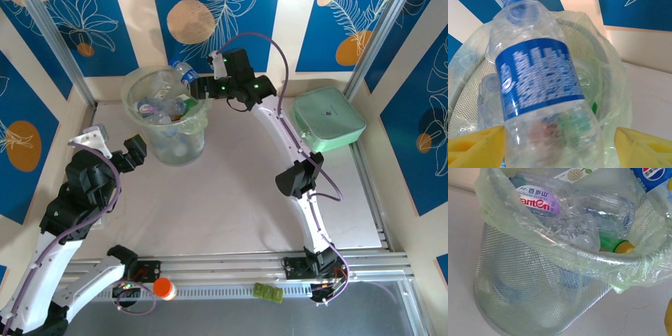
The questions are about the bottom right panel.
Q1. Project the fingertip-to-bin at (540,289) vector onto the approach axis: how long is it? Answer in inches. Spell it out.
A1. seven inches

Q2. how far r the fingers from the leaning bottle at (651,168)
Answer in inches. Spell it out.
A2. eleven inches

